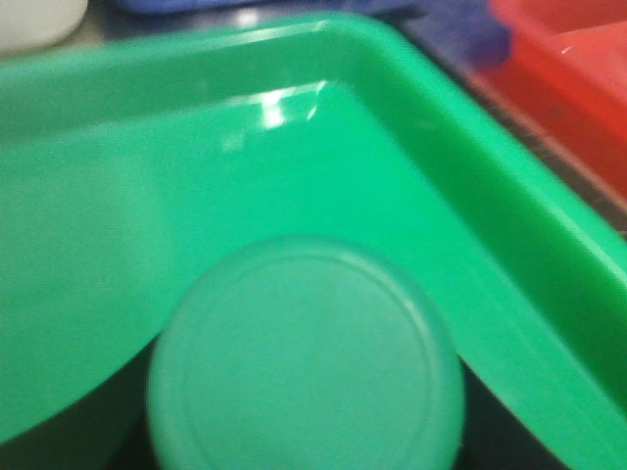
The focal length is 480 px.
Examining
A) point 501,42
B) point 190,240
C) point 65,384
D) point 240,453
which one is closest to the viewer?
point 240,453

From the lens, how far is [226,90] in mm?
241

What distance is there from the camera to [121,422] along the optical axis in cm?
6.6

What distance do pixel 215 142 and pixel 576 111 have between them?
0.568ft

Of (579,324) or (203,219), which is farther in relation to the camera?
(203,219)

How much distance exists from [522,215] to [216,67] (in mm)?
152

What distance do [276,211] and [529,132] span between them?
0.443ft

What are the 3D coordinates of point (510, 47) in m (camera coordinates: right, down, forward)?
(0.113, -0.090, 0.263)

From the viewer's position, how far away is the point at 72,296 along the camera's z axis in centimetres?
17.1

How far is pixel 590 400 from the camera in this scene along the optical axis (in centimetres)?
15.4

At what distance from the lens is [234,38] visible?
9.19 inches

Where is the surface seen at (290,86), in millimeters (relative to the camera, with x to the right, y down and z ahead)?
(-6, -67, 253)

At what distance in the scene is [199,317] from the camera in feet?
0.24

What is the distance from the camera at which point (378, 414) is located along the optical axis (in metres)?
0.06

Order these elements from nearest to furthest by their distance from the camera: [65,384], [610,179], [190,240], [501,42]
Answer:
[65,384]
[190,240]
[610,179]
[501,42]

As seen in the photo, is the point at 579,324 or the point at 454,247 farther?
the point at 454,247

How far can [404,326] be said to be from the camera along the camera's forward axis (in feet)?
0.24

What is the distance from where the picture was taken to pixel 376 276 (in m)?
0.08

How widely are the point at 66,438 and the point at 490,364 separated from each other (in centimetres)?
13.6

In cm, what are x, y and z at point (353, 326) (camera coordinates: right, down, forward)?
(0.8, 1.7, 7.2)

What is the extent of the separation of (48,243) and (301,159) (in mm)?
109

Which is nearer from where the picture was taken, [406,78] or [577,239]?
[577,239]
